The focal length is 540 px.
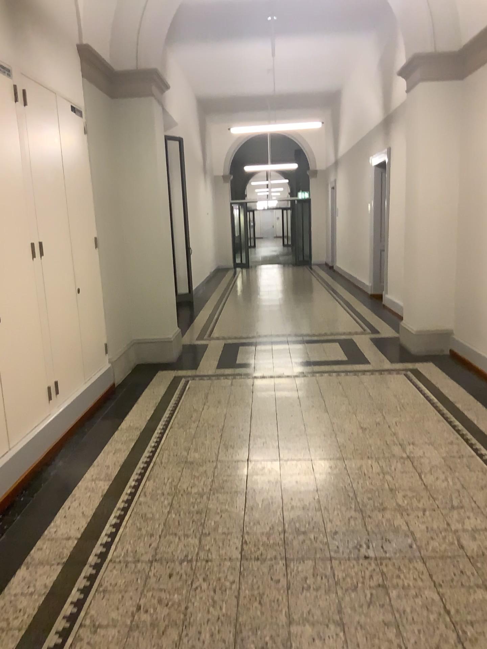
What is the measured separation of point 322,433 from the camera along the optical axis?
12.7ft

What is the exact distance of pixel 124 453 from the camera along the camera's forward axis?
364 cm

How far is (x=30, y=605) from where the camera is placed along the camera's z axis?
7.21ft

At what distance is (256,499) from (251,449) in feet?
2.23

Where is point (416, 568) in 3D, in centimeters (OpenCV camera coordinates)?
(76, 110, 236)

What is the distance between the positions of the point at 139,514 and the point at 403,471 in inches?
61.7

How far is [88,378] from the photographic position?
4.61 meters

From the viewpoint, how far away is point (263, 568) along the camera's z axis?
239cm

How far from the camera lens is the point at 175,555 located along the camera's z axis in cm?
250

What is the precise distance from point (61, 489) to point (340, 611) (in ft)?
5.94

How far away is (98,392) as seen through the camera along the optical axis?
4863mm

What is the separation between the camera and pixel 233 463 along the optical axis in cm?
344

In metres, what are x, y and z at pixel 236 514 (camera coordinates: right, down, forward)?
(-0.03, 1.04, 2.84)

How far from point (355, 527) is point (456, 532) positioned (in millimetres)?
482

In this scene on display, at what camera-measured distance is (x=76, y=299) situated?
4.35 metres

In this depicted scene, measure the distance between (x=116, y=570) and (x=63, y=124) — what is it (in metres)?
3.21

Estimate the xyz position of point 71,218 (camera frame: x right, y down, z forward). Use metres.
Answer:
(-1.35, -0.78, 4.25)

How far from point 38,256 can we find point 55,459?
1359mm
